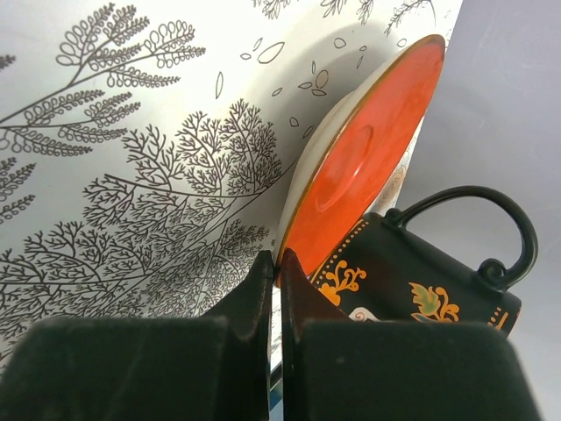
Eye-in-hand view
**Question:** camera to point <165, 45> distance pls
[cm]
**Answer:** Estimated at 8.0 cm.

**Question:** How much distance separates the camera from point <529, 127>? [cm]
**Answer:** 24.7 cm, roughly.

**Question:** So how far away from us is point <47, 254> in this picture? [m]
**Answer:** Looks like 0.086 m.

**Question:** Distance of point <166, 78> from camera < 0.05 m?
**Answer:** Nope.

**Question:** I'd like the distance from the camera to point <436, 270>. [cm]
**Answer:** Point <436, 270> sits about 21.8 cm away.

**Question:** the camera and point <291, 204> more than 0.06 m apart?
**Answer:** Yep.

